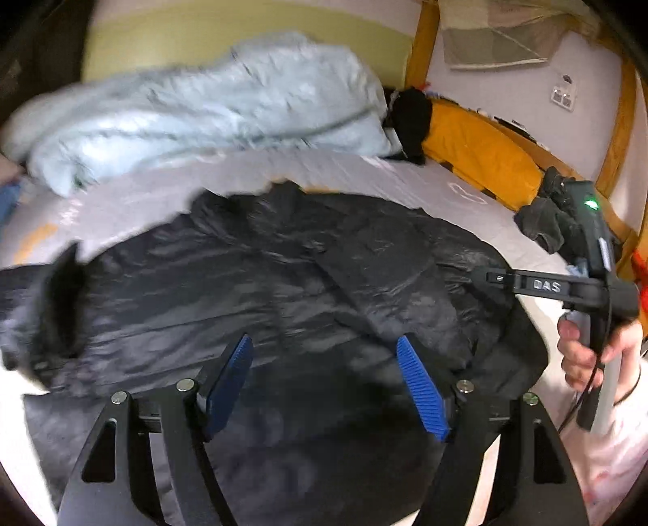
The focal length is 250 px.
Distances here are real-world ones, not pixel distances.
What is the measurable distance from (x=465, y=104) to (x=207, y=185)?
1093 mm

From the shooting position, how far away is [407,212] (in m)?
0.361

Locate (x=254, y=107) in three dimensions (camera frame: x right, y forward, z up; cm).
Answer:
(-17.3, 50.5, 40.5)

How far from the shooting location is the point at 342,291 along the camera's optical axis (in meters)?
0.260

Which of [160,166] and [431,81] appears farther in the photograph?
[431,81]

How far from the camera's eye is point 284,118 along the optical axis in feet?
1.730

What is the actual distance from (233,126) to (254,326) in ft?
1.658

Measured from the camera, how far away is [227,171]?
0.476 m

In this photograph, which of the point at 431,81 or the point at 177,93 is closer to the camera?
the point at 177,93

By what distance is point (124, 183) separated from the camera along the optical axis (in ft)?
1.317

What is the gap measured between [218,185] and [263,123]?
0.216 meters

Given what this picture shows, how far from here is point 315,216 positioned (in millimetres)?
357

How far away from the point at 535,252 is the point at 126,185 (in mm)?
952

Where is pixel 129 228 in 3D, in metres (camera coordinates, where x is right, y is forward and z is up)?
(-0.322, 0.316, 0.069)

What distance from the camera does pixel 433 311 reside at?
176 millimetres

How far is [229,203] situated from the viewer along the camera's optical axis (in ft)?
1.114

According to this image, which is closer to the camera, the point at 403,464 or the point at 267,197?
the point at 403,464

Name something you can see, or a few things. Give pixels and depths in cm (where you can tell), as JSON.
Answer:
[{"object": "black puffer jacket", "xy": [304, 283], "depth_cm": 26.2}, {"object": "dark garment", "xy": [543, 223]}, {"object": "orange cushion", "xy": [478, 158], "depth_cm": 65.3}, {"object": "crumpled light blue duvet", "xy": [203, 113], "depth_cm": 45.6}]
